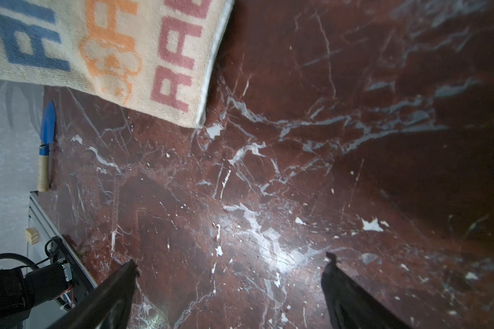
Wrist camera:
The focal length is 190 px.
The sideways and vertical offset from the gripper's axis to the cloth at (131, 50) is 9 cm to the left and 10 cm up.
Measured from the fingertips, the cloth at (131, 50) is 20 cm away.
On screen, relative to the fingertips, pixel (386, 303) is lower.
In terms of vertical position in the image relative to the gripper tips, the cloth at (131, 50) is further up.
